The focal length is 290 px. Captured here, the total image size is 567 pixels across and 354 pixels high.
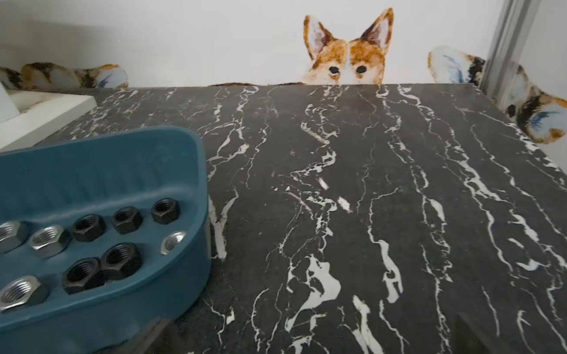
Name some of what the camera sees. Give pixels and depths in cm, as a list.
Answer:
- storage box (43, 335): 18.0 cm

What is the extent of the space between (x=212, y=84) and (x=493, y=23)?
0.480 m

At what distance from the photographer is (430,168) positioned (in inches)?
11.96

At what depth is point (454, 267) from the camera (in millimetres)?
214

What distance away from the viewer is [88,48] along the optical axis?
21.36 inches

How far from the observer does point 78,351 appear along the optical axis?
19.9 centimetres

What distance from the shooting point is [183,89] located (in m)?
0.513

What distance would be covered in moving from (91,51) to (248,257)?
1.654ft

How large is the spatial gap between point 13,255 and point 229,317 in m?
0.199

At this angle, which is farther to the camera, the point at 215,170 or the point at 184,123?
the point at 184,123

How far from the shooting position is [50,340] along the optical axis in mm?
185

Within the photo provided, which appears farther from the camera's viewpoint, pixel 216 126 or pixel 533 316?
pixel 216 126

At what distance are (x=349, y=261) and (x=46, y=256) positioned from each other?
0.248 m

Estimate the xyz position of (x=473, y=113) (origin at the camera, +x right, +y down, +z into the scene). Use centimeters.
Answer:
(26.7, -8.3, 38.1)

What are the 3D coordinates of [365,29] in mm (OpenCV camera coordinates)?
(134, -223, 457)

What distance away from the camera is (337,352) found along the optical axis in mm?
183

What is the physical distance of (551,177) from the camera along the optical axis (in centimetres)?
27.4

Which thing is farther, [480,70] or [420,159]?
[480,70]
